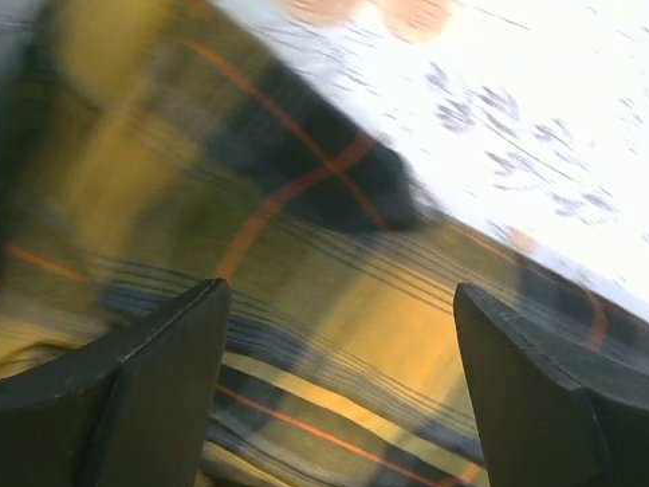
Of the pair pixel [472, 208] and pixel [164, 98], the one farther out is pixel [472, 208].
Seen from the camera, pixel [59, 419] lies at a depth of 2.5 inches.
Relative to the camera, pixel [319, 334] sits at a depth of 7.7 inches.
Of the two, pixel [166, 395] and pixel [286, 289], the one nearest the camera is pixel [166, 395].
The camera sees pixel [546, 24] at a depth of 7.8 inches.
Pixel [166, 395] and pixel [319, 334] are 3.9 inches apart.
